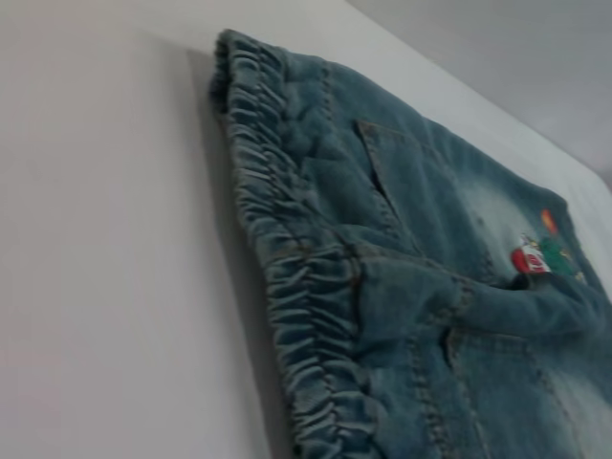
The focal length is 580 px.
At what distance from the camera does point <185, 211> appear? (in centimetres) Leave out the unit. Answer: 26.7
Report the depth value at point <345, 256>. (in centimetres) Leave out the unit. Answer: 27.8
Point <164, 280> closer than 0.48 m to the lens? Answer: Yes.
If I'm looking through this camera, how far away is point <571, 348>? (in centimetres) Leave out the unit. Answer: 45.4
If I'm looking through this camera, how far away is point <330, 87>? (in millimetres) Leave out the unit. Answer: 371
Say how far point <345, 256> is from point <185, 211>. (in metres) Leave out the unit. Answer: 0.078
